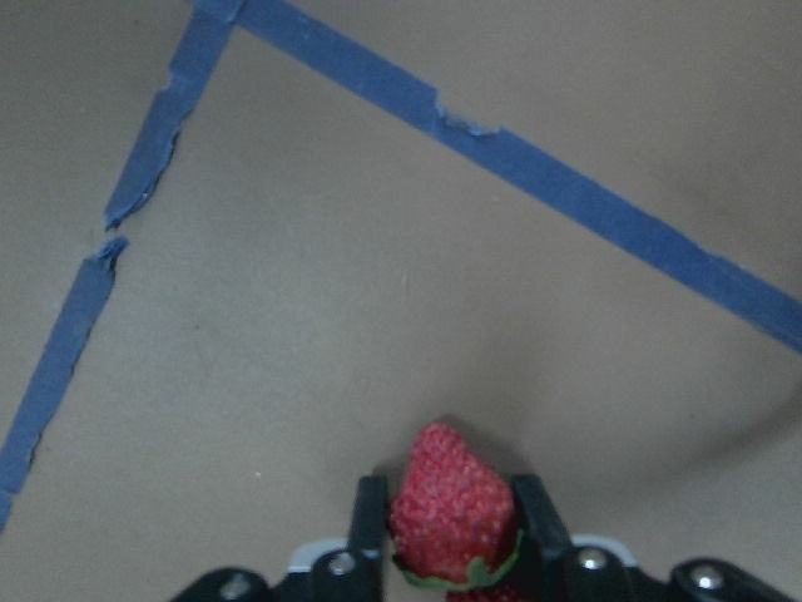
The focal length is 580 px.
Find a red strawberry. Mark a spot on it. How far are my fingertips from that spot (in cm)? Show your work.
Where the fingertips would meet: pixel (447, 512), depth ~ 16.0 cm
Red strawberry: pixel (453, 513), depth ~ 13.2 cm
Ahead = object depth - fingertip depth = 13.2 - 16.0 = -2.8 cm
Right of the fingertips ~ -0.1 cm
Down from the fingertips ~ -1.0 cm
Distance = sqrt(ahead**2 + right**2 + down**2) = sqrt((-2.8)**2 + (-0.1)**2 + (-1.0)**2) = 3.0 cm
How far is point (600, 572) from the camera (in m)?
0.108
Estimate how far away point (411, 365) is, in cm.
14.8
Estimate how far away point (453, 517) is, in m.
0.132
